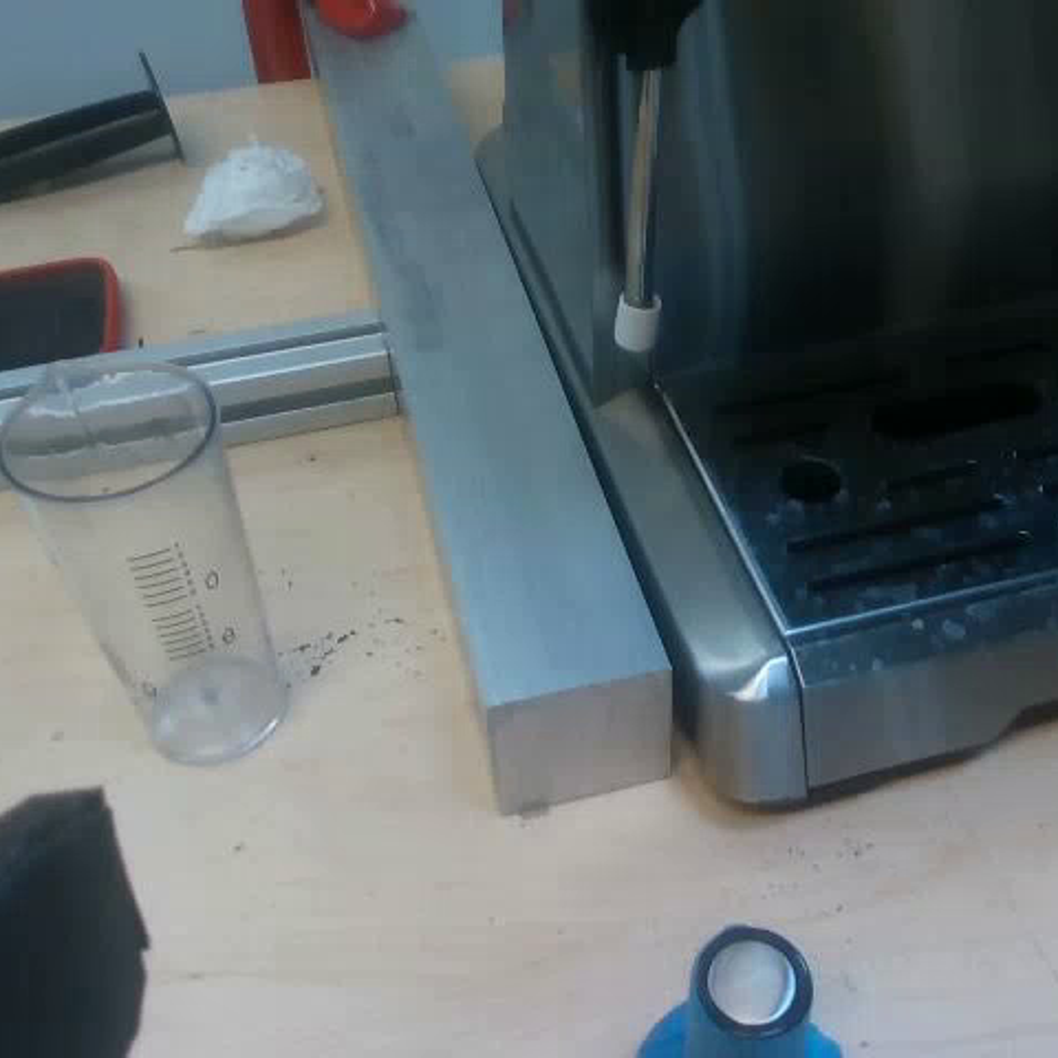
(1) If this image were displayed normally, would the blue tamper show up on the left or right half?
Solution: right
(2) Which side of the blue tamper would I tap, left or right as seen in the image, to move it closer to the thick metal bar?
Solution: right
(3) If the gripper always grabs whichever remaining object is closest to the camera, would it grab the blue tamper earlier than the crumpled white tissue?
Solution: yes
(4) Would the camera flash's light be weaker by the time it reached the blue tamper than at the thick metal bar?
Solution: no
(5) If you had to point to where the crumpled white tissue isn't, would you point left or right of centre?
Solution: right
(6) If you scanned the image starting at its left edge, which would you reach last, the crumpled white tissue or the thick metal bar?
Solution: the thick metal bar
